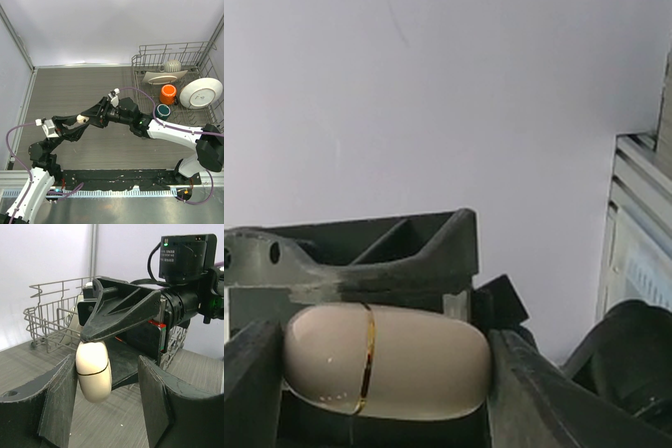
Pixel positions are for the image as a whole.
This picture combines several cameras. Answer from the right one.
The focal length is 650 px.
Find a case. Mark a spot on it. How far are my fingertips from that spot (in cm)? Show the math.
Where the fingertips would meet: at (384, 343), depth ~ 14.9 cm
Case: at (385, 361), depth ~ 12.6 cm
Ahead = object depth - fingertip depth = 12.6 - 14.9 = -2.3 cm
Right of the fingertips ~ 0.1 cm
Down from the fingertips ~ 0.1 cm
Distance = sqrt(ahead**2 + right**2 + down**2) = sqrt((-2.3)**2 + 0.1**2 + 0.1**2) = 2.3 cm
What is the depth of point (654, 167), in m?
0.583
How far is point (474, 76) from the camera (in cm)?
60.4
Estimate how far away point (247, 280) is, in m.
0.227
